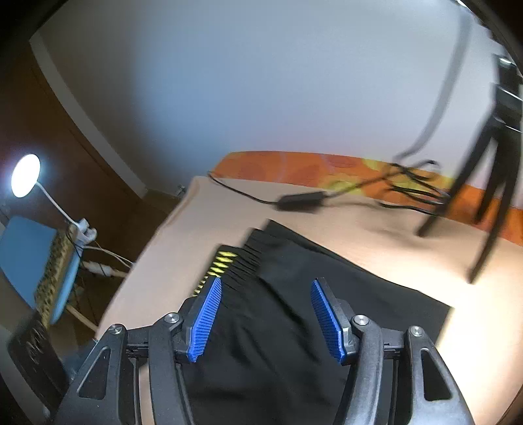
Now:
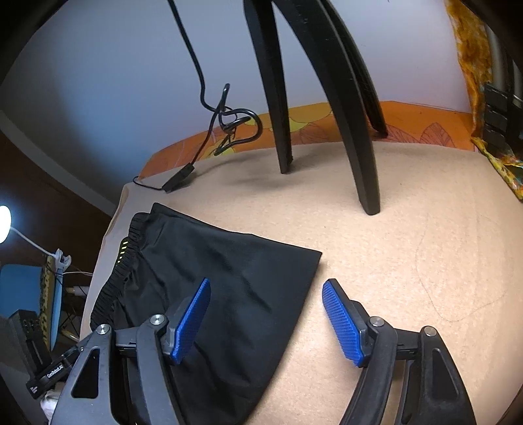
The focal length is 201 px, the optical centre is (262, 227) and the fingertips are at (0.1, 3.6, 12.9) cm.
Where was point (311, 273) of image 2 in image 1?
[439, 324]
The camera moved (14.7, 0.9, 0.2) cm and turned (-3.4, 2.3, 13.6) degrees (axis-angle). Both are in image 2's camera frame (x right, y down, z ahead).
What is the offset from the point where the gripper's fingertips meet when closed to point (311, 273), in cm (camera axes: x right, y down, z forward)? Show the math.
Same point in image 1: (439, 324)
Lens distortion: too large to triangulate
Depth by eye: about 12.5 cm
Right of the camera = (x - centre x) * depth / focal length = (311 - 262) * 12.5 / 201 = 3.0 cm
Down from the camera = (y - centre y) * depth / focal length = (273 - 227) * 12.5 / 201 = 2.9 cm
Offset = (right, down, depth) - fingertips = (3.0, 2.9, 12.5) - (0.1, 3.6, 12.9) = (2.9, -0.7, -0.4) cm
If I closed now, would that point be between the fingertips? maybe
